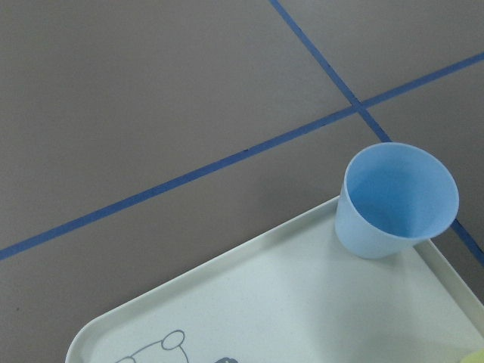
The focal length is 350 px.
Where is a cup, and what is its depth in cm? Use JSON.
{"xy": [398, 200], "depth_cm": 29.1}
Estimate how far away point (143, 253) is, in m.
0.307
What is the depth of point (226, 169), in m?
0.343
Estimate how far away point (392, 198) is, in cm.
29.6
